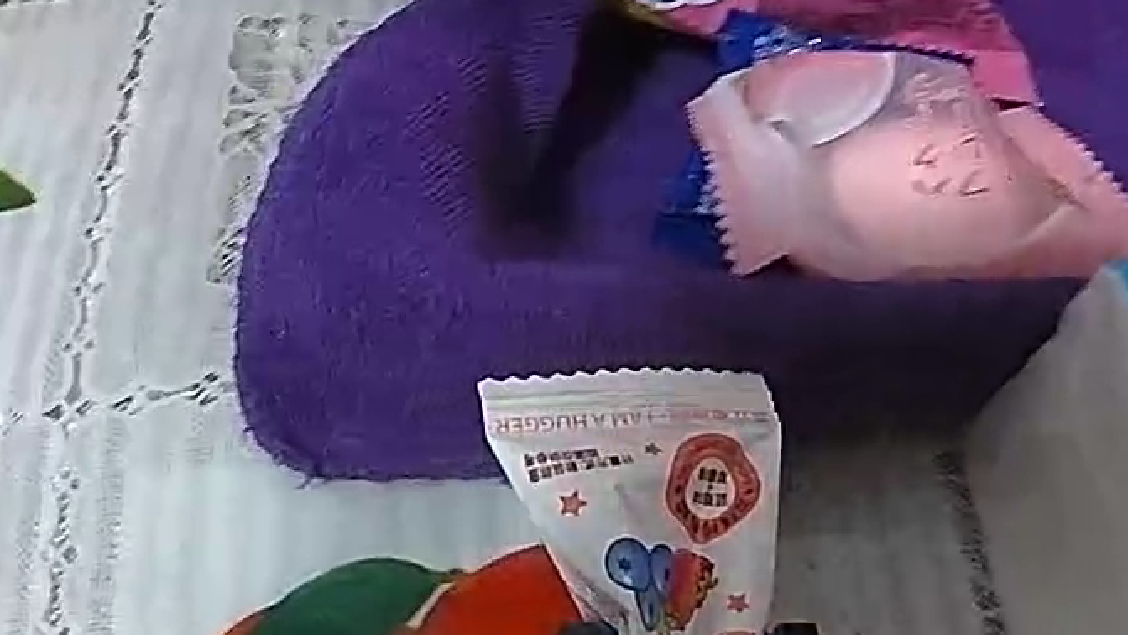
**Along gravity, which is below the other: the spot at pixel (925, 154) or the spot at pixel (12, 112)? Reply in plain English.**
The spot at pixel (12, 112) is lower.

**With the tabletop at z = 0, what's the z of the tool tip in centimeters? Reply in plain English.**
The drop is 1.8 cm.

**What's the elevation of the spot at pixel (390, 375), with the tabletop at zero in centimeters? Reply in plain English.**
Its height is 2.1 cm.

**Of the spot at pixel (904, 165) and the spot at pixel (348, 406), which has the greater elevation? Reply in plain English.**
It's the spot at pixel (904, 165).

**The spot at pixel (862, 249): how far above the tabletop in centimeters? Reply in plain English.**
It's 3.5 cm up.

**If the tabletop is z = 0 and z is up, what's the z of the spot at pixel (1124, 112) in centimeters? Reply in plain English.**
It's 0.0 cm up.

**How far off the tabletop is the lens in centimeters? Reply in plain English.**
The camera is at 14.6 cm.

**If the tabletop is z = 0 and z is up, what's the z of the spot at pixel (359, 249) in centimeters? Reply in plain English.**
It's 3.4 cm up.

